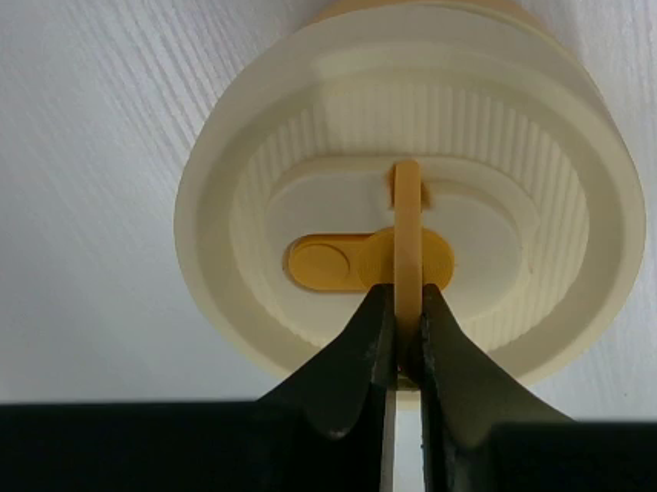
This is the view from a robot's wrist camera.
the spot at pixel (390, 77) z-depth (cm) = 12.6
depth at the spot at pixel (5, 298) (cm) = 27.6
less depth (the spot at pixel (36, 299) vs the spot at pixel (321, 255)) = spot at pixel (321, 255)
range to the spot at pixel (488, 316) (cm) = 16.0
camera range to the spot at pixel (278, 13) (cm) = 18.9
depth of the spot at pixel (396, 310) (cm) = 12.5
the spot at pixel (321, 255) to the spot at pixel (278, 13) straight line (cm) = 8.7
